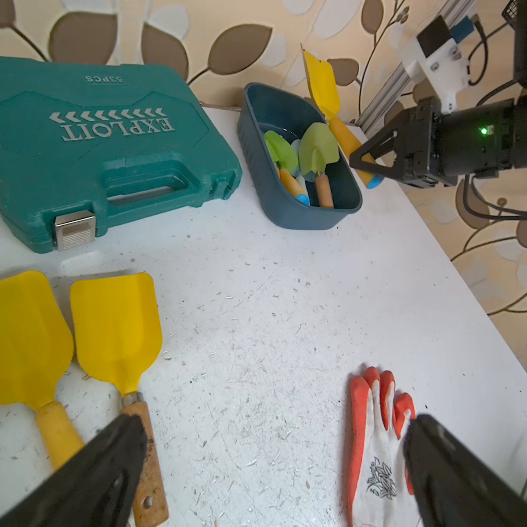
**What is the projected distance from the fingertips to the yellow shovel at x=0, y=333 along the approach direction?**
0.115 metres

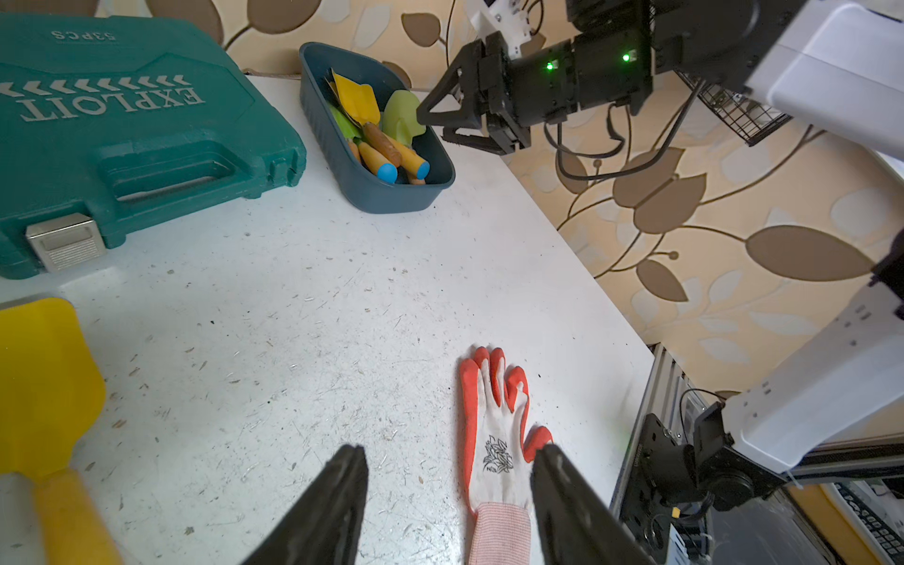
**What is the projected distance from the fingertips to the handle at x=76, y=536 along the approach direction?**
0.030 metres

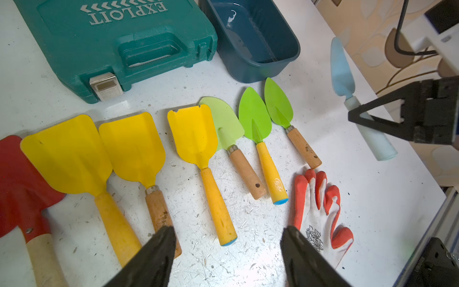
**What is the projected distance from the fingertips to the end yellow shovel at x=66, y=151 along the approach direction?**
0.115 metres

